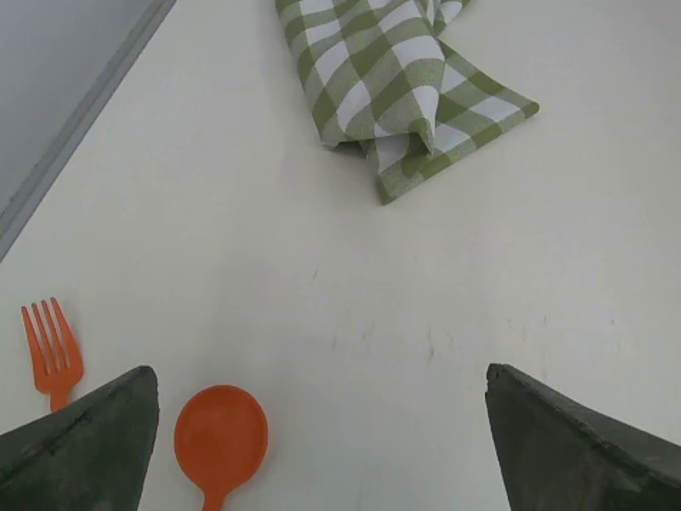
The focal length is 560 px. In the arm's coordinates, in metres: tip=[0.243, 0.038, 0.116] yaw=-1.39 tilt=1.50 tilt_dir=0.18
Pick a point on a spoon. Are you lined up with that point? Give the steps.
Spoon: pixel (221, 428)
Going straight down, the gripper lands at: (329, 503)
Offset right in the picture ≈ -0.047 m
Offset up in the picture ≈ 0.031 m
Picture right, in the arm's axes = (cos(yaw), sin(yaw)) = (cos(-1.39), sin(-1.39)) = (0.180, -0.984)
Picture up, in the arm's axes = (-sin(yaw), cos(yaw)) = (0.984, 0.180)
Move = offset right * picture right + offset up * picture up = -0.047 * (0.180, -0.984) + 0.031 * (0.984, 0.180) = (0.022, 0.052) m
Target = tip + move = (0.243, 0.038) + (0.022, 0.052) = (0.265, 0.090) m
Distance to move = sqrt(0.022^2 + 0.052^2) = 0.056 m
Lined up (within 0.02 m)? 0.056 >= 0.02, so no
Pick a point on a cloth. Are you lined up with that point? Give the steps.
Cloth: pixel (389, 89)
Going straight down, the gripper lands at: (329, 503)
Offset right in the picture ≈ 0.035 m
Offset up in the picture ≈ 0.192 m
Picture right, in the arm's axes = (cos(yaw), sin(yaw)) = (cos(-1.39), sin(-1.39)) = (0.180, -0.984)
Picture up, in the arm's axes = (-sin(yaw), cos(yaw)) = (0.984, 0.180)
Move = offset right * picture right + offset up * picture up = 0.035 * (0.180, -0.984) + 0.192 * (0.984, 0.180) = (0.195, 0.000) m
Target = tip + move = (0.243, 0.038) + (0.195, 0.000) = (0.438, 0.038) m
Distance to move = sqrt(0.195^2 + 0.000^2) = 0.195 m
Lined up (within 0.02 m)? 0.195 >= 0.02, so no
